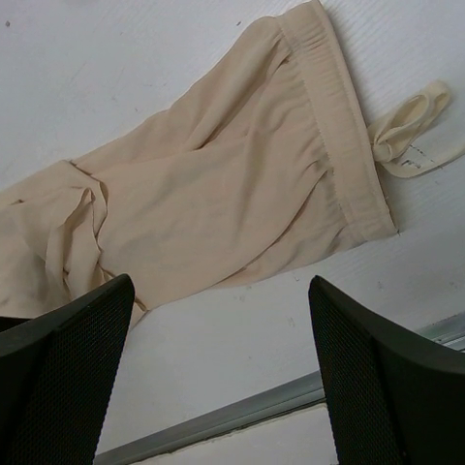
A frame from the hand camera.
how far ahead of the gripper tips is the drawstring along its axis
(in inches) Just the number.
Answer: 6.0
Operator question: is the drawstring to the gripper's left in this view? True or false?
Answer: false
